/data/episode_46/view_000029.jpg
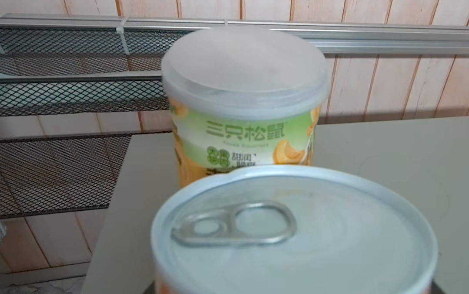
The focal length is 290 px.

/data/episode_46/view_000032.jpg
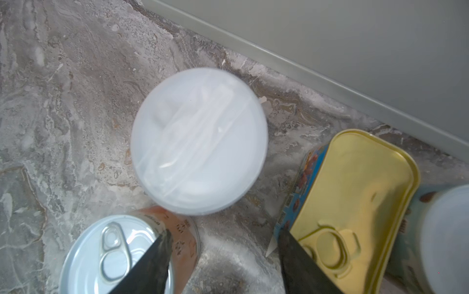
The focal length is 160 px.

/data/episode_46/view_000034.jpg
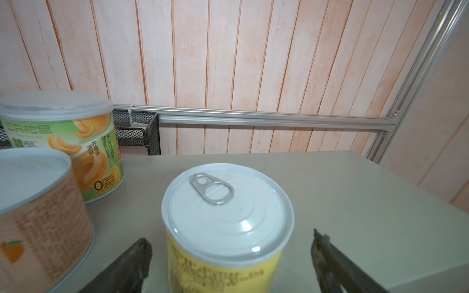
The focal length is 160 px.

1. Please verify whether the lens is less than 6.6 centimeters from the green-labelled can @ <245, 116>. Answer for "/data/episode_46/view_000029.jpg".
No
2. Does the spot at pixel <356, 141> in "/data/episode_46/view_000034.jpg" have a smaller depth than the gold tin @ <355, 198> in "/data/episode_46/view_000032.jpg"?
No
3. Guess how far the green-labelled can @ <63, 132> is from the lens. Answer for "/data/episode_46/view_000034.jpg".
13.1 centimeters
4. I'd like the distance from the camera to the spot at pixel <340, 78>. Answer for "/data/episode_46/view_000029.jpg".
42.2 centimeters
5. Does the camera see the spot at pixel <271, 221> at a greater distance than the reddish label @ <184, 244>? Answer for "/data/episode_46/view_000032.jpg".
Yes
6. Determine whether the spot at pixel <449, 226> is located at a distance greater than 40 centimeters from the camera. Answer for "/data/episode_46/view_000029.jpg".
No
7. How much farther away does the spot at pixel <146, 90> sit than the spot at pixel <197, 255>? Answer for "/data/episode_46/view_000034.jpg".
30.9 centimeters
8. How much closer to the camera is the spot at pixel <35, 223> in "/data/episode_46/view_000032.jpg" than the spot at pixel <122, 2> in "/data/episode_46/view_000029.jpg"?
16.8 centimeters
